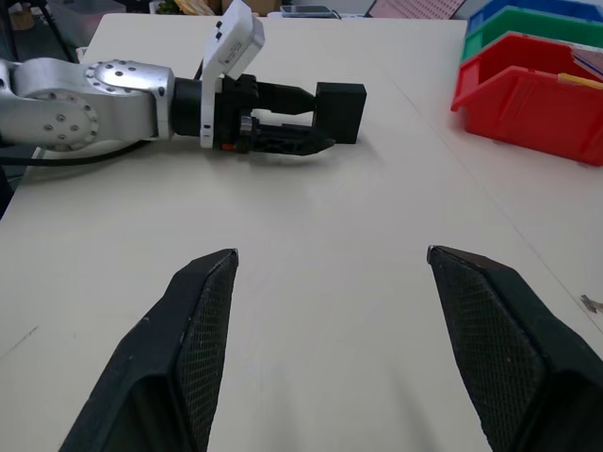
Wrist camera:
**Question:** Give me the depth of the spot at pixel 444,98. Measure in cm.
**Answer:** 47.0

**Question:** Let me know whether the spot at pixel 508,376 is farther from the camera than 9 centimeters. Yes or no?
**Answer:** No.

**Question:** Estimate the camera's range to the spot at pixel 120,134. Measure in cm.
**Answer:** 30.3

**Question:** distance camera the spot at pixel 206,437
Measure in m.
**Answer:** 0.073

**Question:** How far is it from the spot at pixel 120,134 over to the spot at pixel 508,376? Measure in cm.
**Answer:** 31.6

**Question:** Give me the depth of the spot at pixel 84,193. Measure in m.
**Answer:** 0.292

